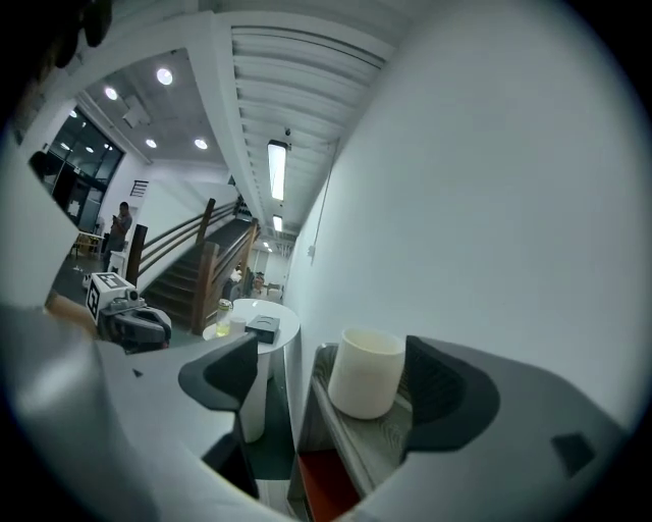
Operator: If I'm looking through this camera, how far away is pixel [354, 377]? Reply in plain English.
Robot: About 140 mm from the camera.
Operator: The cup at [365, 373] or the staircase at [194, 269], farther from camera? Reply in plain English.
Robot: I think the staircase.
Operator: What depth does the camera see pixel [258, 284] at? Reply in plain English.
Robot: It's 4930 mm away.
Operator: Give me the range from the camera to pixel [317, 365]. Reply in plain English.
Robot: The camera is 211 mm from pixel [317, 365].
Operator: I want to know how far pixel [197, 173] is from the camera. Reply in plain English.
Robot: I'd estimate 4423 mm.
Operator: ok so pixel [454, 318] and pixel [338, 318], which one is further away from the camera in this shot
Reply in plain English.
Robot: Pixel [338, 318] is farther.
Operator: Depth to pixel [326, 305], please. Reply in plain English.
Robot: 667 mm or so.
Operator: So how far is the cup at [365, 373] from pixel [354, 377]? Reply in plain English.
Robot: Roughly 14 mm in a straight line.
